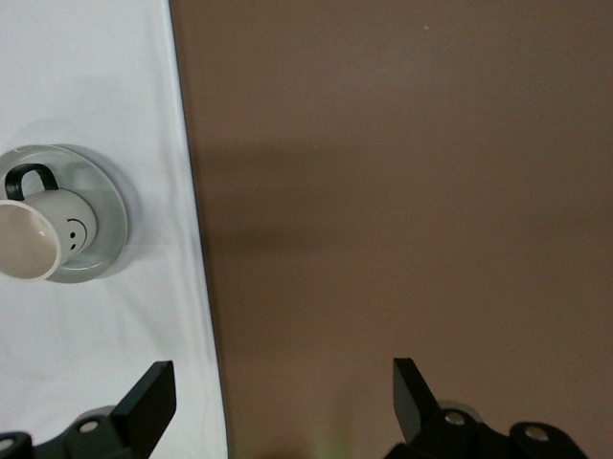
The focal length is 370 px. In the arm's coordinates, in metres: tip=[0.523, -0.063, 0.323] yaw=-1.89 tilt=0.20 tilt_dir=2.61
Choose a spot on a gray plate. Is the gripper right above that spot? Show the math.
Gray plate: pixel (78, 174)
Spot straight below the gripper: (308, 199)
Gap right in the picture ≈ -0.289 m
Gap up in the picture ≈ 0.035 m
Picture right, in the arm's axes = (cos(yaw), sin(yaw)) = (cos(-1.89), sin(-1.89)) = (-0.314, -0.949)
Picture up, in the arm's axes = (-sin(yaw), cos(yaw)) = (0.949, -0.314)
Move = gap right * picture right + gap up * picture up = -0.289 * (-0.314, -0.949) + 0.035 * (0.949, -0.314) = (0.124, 0.263) m
Target = tip + move = (0.523, -0.063) + (0.124, 0.263) = (0.647, 0.200) m
Distance to move = sqrt(0.124^2 + 0.263^2) = 0.291 m
Lined up (within 0.02 m)? 0.291 >= 0.02, so no
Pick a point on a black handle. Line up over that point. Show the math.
Black handle: pixel (15, 174)
Spot straight below the gripper: (308, 199)
Gap right in the picture ≈ -0.318 m
Gap up in the picture ≈ 0.045 m
Picture right, in the arm's axes = (cos(yaw), sin(yaw)) = (cos(-1.89), sin(-1.89)) = (-0.314, -0.949)
Picture up, in the arm's axes = (-sin(yaw), cos(yaw)) = (0.949, -0.314)
Move = gap right * picture right + gap up * picture up = -0.318 * (-0.314, -0.949) + 0.045 * (0.949, -0.314) = (0.143, 0.288) m
Target = tip + move = (0.523, -0.063) + (0.143, 0.288) = (0.666, 0.225) m
Distance to move = sqrt(0.143^2 + 0.288^2) = 0.322 m
Lined up before the move (within 0.02 m)? 0.322 >= 0.02, so no
